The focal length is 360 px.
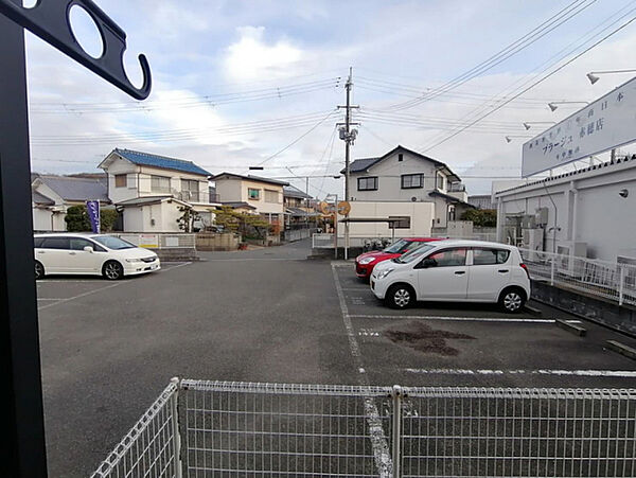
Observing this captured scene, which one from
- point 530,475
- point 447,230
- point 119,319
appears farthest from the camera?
point 447,230

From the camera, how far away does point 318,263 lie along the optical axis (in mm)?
15328

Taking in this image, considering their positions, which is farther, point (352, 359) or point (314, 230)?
point (314, 230)

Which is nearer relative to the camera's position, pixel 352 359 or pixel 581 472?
pixel 581 472

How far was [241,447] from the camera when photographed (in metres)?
2.81

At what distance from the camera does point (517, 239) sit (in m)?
12.6

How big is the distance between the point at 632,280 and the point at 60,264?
13.5 meters

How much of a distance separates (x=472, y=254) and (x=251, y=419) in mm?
5438

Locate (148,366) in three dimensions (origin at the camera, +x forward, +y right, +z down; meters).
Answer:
(4.40, -2.06, 1.55)

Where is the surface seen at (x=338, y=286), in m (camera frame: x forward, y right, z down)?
(9.77, 0.56, 1.29)

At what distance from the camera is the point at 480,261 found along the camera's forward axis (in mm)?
7055

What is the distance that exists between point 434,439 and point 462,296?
464 centimetres

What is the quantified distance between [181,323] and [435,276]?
188 inches

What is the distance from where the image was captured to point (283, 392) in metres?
2.02

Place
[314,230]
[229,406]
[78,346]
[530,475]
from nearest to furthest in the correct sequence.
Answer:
[530,475] → [229,406] → [78,346] → [314,230]

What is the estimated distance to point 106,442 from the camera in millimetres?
2904

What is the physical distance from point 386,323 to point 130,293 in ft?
20.6

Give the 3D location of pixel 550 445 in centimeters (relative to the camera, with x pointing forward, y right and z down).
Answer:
(284, 183, 163)

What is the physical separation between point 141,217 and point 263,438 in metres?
22.7

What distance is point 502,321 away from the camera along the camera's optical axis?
6.50 meters

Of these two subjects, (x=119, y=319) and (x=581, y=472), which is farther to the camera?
(x=119, y=319)

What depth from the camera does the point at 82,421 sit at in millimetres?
3209

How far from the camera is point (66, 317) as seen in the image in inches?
261
